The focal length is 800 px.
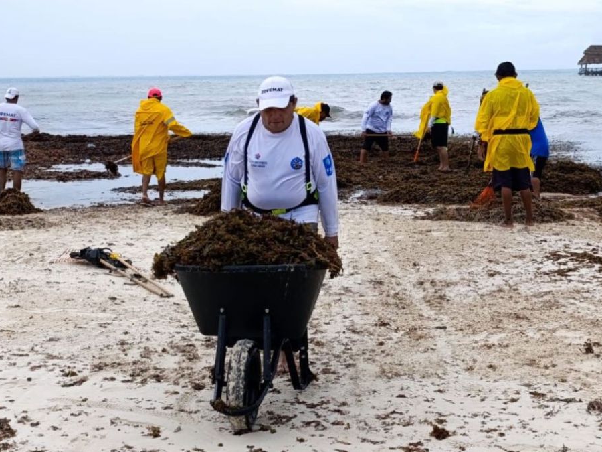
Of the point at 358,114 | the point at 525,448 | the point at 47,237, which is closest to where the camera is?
the point at 525,448

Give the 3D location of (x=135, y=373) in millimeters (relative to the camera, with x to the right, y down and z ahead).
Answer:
(-962, 856, 4602)

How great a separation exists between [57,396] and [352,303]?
2.68 metres

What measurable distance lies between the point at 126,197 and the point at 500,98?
6.42 metres

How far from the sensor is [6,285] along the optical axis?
6.46 metres

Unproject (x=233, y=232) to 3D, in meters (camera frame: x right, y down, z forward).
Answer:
(-0.32, 0.03, 3.70)

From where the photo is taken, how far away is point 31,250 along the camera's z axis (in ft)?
25.4

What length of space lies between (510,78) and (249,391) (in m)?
5.92

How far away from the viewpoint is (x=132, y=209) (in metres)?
10.8

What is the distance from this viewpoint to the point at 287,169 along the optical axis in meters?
4.13

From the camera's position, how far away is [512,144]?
8619 millimetres

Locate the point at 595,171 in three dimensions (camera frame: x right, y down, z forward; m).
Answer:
(4.92, -0.92, 13.54)

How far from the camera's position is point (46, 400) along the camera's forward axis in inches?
162

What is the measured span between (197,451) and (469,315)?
9.34ft

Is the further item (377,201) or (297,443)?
(377,201)

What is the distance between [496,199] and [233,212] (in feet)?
22.5

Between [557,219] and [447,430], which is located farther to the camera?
[557,219]

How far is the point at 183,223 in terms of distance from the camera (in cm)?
947

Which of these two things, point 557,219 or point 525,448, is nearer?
point 525,448

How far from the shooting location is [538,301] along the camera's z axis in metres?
6.11

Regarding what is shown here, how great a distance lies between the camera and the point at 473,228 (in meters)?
8.97

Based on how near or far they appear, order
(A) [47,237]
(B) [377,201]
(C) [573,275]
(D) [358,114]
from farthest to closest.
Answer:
(D) [358,114] → (B) [377,201] → (A) [47,237] → (C) [573,275]

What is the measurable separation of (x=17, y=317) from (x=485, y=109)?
17.6 feet
